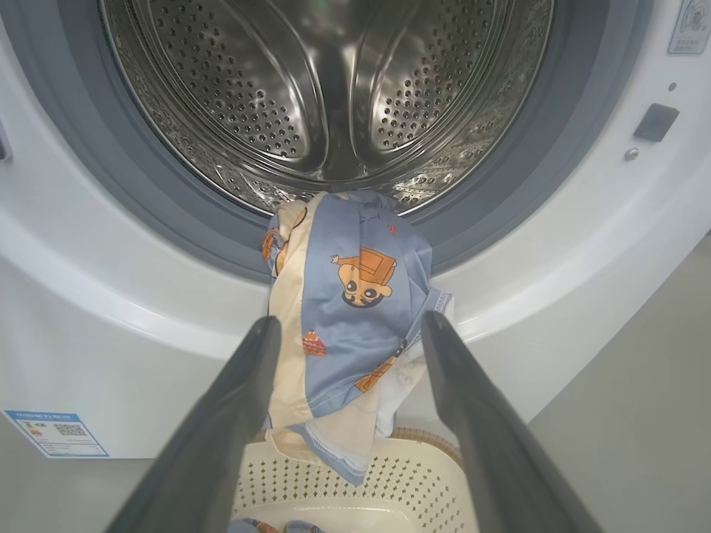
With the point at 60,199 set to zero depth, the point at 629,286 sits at eight centimetres.
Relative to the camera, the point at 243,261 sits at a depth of twenty-nine centimetres.
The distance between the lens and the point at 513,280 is thirty-one centimetres.
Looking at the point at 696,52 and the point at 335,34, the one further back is the point at 335,34.
